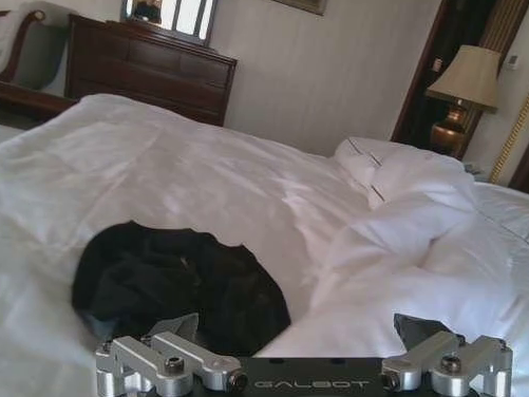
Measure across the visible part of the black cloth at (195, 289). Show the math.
True size ~ 27.2 cm
Endpoints: (76, 271), (285, 303)
Size in pixels = sqrt((285 - 76)**2 + (303 - 271)**2) = 211 px
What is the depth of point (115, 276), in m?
0.462
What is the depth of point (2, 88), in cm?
155.1
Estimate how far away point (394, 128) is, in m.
3.750
